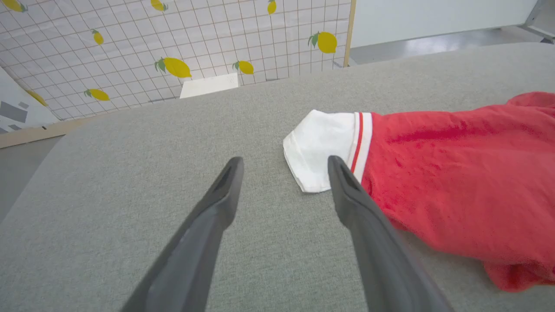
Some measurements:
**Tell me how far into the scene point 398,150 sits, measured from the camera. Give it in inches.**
Close to 8.3 inches.

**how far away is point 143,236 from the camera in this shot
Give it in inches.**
Roughly 8.1 inches from the viewpoint.

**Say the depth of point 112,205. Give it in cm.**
I'd say 23.4 centimeters.

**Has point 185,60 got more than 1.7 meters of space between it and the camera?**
No.

